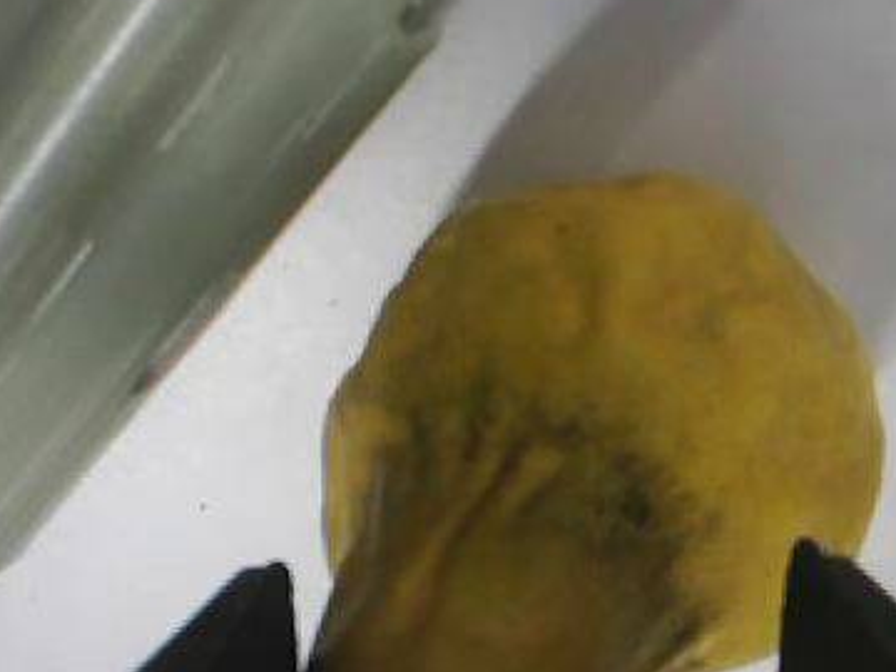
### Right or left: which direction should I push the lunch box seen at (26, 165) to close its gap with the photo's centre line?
Right.

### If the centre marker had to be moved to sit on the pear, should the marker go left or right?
Right.

